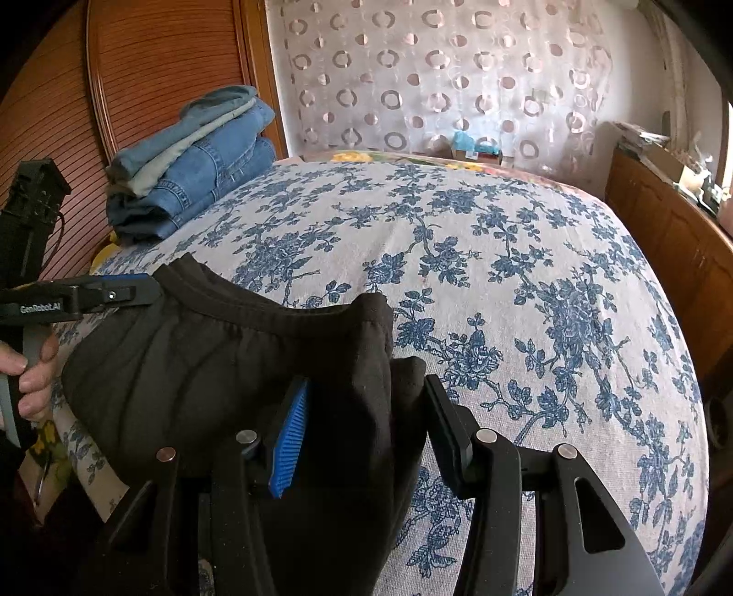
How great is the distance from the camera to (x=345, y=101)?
1.588 m

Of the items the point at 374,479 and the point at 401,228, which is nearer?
the point at 374,479

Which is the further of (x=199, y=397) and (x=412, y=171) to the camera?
(x=412, y=171)

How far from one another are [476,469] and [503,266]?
6.81 inches

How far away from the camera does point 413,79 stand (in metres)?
1.345

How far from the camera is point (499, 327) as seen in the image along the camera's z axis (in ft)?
0.531

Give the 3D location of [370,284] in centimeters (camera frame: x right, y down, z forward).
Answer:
(0.6, -2.5, 19.8)

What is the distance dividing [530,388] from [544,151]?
1992mm

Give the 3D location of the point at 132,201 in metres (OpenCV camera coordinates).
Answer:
(-0.294, -0.153, 0.266)

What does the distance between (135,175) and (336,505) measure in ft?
1.264

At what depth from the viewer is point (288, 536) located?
3.68 inches

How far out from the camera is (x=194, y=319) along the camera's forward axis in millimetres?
169

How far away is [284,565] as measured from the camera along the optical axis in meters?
0.085

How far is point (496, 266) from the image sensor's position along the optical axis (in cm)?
20.1

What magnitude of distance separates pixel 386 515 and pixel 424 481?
26 millimetres

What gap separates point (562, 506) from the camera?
0.046 metres

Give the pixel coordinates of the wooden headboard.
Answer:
(161, 69)

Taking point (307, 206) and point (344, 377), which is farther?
point (307, 206)
